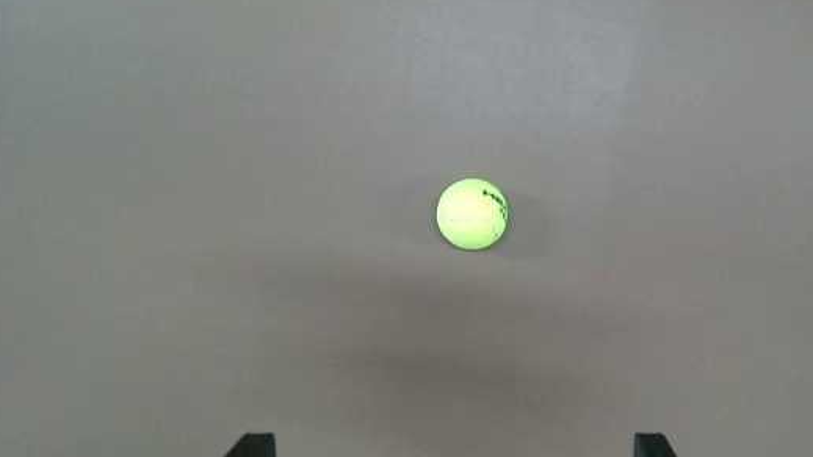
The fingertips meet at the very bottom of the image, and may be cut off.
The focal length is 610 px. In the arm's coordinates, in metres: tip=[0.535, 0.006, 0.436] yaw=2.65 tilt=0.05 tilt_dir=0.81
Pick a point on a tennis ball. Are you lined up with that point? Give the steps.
Tennis ball: pixel (470, 213)
Where the gripper would land: (489, 225)
Offset right in the image ~ -0.016 m
Offset up in the image ~ 0.012 m
Image right, in the arm's axes = (cos(yaw), sin(yaw)) = (cos(2.65), sin(2.65)) = (-0.882, 0.472)
Image up, in the arm's axes = (-sin(yaw), cos(yaw)) = (-0.472, -0.882)
Move = offset right * image right + offset up * image up = -0.016 * (-0.882, 0.472) + 0.012 * (-0.472, -0.882) = (0.008, -0.018) m
Goal = tip + move = (0.535, 0.006) + (0.008, -0.018) = (0.543, -0.012) m
Distance to move = sqrt(0.008**2 + (-0.018)**2) = 0.01970 m
Lined up (within 0.02 m)? 0.01970 < 0.02, so yes
